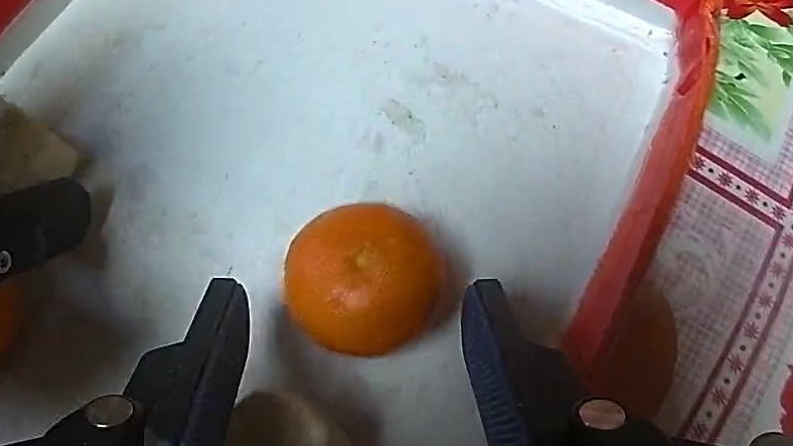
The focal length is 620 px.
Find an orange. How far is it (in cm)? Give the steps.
Pixel: (365, 271)
Edges: (284, 279), (443, 279)
Span in pixels = 443 - 284 = 159 px
Actual span ~ 3.2 cm
Depth = focal length * actual span / span in pixels = 620 * 3.2 / 159 = 12.5 cm
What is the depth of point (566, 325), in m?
0.13
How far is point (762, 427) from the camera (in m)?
0.11
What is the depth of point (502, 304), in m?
0.11
